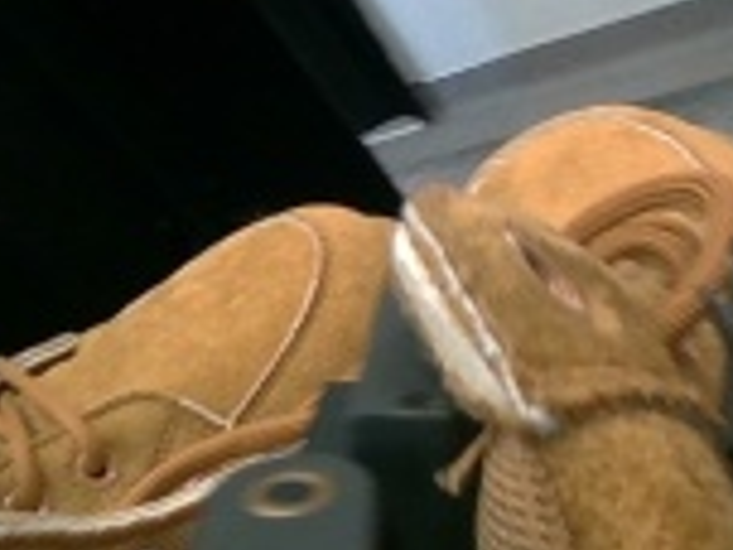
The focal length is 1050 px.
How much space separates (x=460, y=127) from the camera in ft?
6.191

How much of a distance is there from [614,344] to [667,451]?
0.013m

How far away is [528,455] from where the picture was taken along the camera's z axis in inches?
3.21

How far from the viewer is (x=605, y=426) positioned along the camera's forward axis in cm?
8.2

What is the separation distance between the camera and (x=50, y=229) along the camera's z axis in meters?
1.424

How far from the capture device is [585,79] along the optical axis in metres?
1.786

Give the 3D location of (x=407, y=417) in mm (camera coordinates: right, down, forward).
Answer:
(4, 11, 85)

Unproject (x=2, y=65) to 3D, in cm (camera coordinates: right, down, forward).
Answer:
(-43.7, -25.7, 135.5)

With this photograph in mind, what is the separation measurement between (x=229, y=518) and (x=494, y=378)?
0.96 inches

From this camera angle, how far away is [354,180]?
4.750 feet

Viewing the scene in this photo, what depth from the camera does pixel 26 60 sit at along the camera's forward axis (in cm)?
136.3

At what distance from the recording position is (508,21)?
1813mm

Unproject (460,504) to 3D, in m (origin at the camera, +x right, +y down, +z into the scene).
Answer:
(0.008, 0.018, 0.084)

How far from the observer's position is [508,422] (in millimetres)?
83

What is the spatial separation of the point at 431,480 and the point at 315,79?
1.366 m
